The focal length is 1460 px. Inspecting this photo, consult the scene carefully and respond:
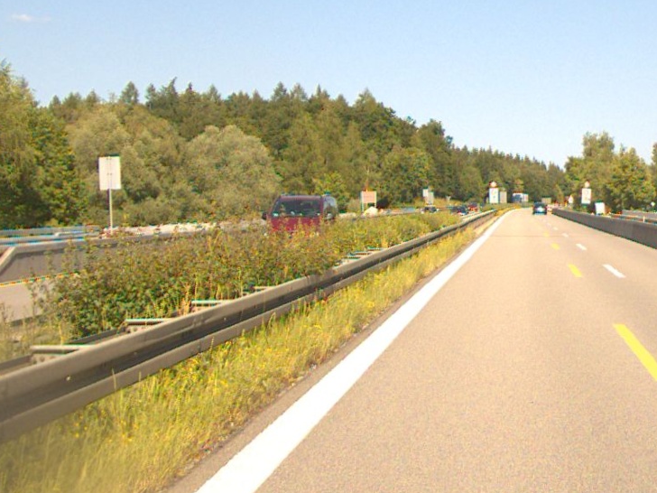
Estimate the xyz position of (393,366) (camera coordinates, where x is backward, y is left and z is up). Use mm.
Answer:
(-13755, -605, -1068)

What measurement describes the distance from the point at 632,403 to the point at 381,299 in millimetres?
10343

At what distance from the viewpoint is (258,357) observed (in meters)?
12.2

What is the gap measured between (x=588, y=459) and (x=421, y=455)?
3.33 feet

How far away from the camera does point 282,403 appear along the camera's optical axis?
1125 cm

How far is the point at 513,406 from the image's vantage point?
10922mm

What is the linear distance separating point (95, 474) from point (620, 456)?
314 cm

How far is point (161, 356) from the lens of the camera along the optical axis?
9.52m

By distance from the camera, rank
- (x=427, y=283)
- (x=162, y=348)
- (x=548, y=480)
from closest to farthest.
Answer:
(x=548, y=480), (x=162, y=348), (x=427, y=283)

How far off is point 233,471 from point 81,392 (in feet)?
3.60

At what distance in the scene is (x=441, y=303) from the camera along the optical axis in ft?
71.2

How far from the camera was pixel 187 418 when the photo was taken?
369 inches

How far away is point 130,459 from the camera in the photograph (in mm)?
7556

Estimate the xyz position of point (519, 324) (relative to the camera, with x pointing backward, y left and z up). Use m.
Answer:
(-18.08, -2.37, -0.93)

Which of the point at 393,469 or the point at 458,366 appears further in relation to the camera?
the point at 458,366

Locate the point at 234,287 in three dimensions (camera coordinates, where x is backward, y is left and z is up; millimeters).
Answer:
(-14052, 872, -368)

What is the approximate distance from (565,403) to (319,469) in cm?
321

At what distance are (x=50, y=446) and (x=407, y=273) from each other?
713 inches

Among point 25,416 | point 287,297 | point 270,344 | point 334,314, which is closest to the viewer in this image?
point 25,416

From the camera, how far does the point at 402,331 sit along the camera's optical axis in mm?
17247

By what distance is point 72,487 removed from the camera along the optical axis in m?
6.95

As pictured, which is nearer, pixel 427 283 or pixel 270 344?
pixel 270 344

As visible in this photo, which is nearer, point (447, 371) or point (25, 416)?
point (25, 416)
